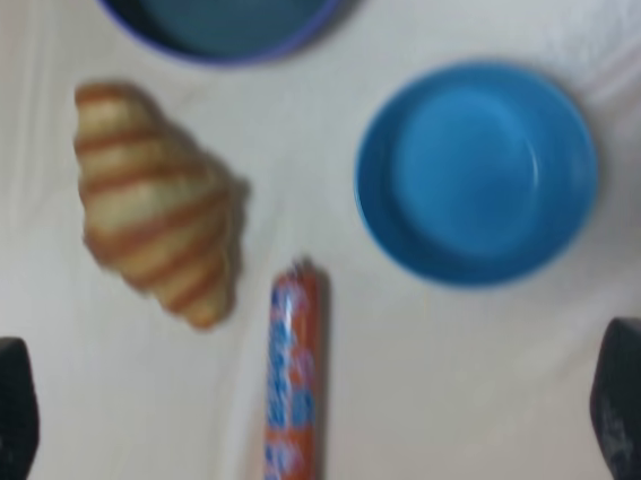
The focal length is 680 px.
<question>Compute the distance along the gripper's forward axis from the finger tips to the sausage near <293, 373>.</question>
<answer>~8.1 inches</answer>
